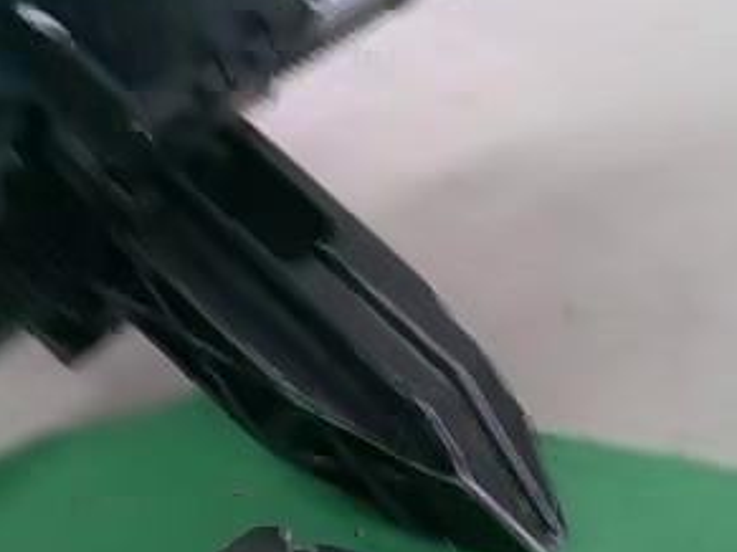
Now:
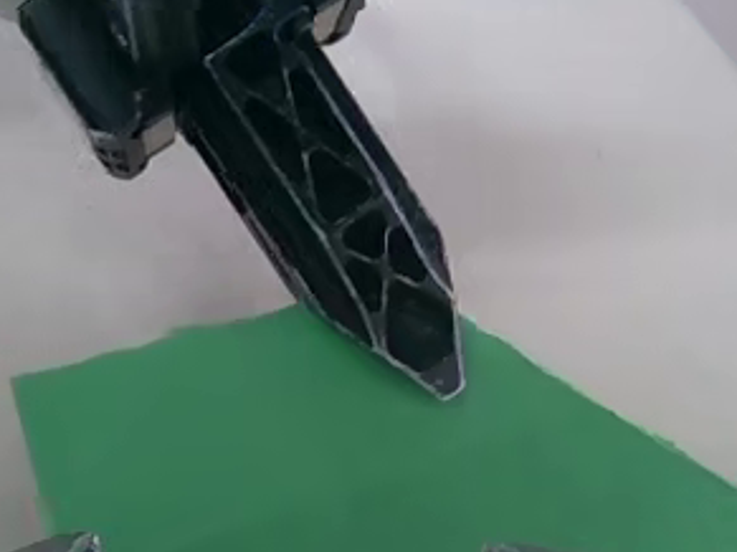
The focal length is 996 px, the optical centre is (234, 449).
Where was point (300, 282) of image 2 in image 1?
moved
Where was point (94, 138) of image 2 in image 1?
moved
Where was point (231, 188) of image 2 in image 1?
moved
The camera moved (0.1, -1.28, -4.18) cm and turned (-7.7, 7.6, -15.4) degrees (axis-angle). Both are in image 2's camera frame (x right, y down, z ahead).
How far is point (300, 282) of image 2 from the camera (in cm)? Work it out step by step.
Same point in image 1: it moved, so can't triangulate
Estimated depth: about 18.6 cm
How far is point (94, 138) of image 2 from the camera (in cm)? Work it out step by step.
Same point in image 1: it moved, so can't triangulate
Estimated depth: about 17.7 cm
